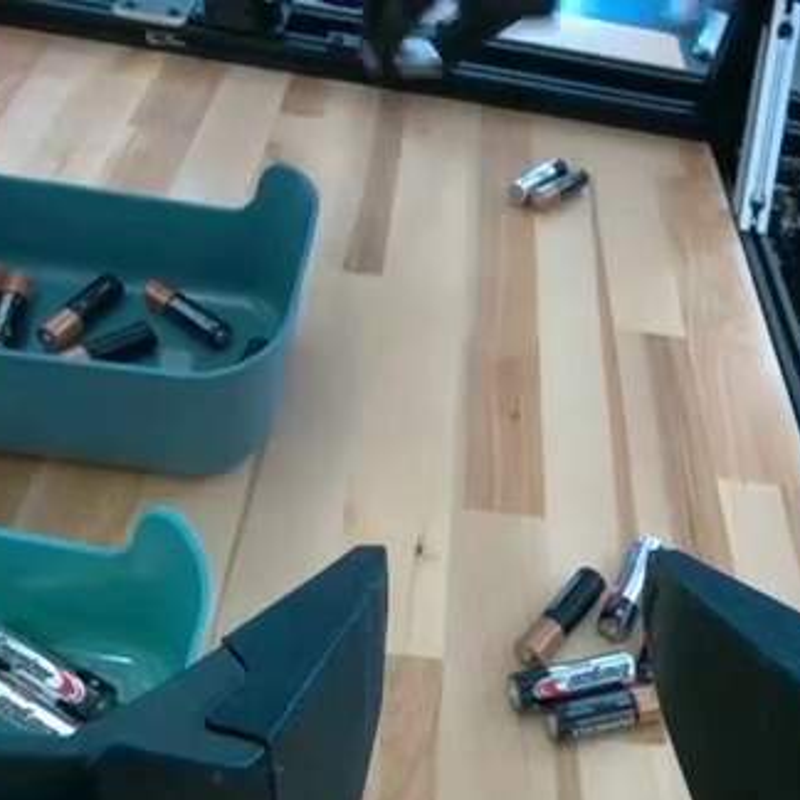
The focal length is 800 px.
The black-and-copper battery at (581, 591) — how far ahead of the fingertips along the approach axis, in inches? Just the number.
7.6
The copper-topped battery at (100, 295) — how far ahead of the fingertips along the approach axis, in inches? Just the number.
11.6
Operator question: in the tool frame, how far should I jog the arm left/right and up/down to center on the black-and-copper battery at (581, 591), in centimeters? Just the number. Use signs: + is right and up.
[+4.3, -11.0]
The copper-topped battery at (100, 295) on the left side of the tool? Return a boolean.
true
